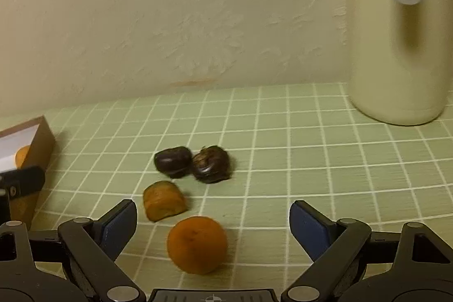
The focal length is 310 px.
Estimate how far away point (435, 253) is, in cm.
6.7
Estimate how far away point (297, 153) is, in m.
0.303
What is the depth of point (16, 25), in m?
0.469
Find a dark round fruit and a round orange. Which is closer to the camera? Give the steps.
Dark round fruit: at (173, 161), depth ≈ 29.6 cm
Round orange: at (196, 243), depth ≈ 20.2 cm
Depths: 20.2 < 29.6
Answer: round orange
